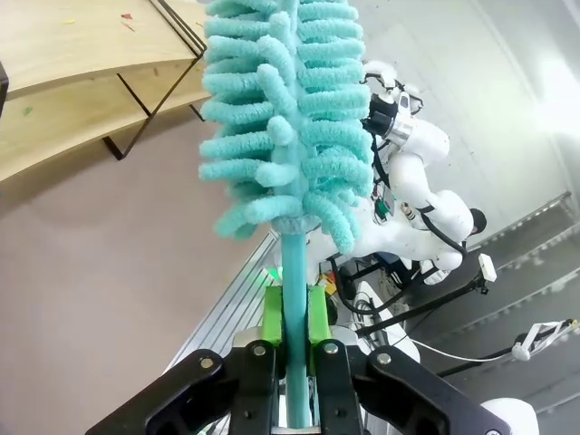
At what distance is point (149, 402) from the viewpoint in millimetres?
76

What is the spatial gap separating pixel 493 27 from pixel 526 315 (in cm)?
289.8

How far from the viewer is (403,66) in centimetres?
316.0

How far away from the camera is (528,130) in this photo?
2915mm

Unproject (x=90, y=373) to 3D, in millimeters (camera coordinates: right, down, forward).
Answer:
(-353, 265, 459)

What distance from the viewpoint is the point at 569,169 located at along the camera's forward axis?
2.68 m

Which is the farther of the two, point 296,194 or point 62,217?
point 62,217

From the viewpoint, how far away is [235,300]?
82.0cm

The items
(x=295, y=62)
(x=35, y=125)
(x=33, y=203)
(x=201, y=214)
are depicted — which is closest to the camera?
(x=295, y=62)

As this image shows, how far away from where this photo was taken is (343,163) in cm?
10.8

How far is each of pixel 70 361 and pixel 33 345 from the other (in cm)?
7.3

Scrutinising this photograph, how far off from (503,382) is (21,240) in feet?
10.08

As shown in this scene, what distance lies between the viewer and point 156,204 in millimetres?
760

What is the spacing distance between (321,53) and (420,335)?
3.79 m

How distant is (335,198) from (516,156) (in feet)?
13.30

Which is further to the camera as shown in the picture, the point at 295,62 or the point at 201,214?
the point at 201,214

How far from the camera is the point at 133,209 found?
700 mm

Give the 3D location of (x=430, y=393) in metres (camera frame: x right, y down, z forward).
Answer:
(0.039, 0.048, 0.078)

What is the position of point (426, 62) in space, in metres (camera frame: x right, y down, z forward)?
(1.459, -1.730, 3.045)

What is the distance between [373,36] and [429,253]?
3.01 meters

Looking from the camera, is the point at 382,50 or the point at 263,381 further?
the point at 382,50

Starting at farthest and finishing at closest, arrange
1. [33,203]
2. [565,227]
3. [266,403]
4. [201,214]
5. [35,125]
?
1. [565,227]
2. [201,214]
3. [33,203]
4. [35,125]
5. [266,403]

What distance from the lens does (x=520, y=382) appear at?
76.96 inches
